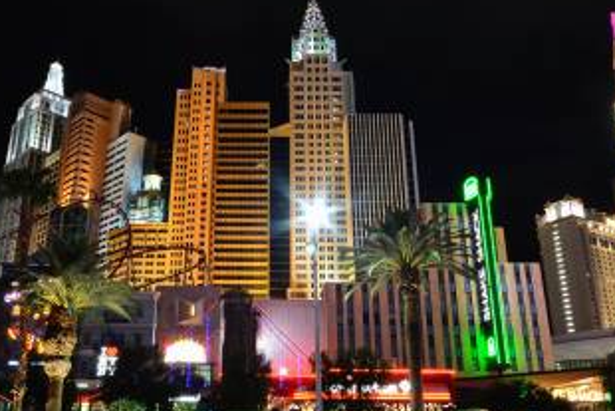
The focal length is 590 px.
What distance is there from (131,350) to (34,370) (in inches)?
421

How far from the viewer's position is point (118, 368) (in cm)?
6521

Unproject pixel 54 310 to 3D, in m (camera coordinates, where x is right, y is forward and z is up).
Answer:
(-15.43, 34.39, -6.43)

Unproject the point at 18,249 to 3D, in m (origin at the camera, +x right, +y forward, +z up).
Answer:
(-27.75, 54.11, -4.25)

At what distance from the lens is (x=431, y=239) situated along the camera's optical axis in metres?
40.3

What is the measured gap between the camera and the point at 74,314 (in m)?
34.9

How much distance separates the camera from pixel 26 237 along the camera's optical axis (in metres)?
56.2

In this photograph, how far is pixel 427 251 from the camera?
40.3 m

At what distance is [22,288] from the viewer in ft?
120

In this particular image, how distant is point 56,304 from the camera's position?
34.4 metres

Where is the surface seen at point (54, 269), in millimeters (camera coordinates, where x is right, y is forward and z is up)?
(-15624, 34878, -3946)

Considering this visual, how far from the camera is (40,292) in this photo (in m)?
34.2

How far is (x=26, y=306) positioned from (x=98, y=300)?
4513mm

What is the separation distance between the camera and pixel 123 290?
123ft
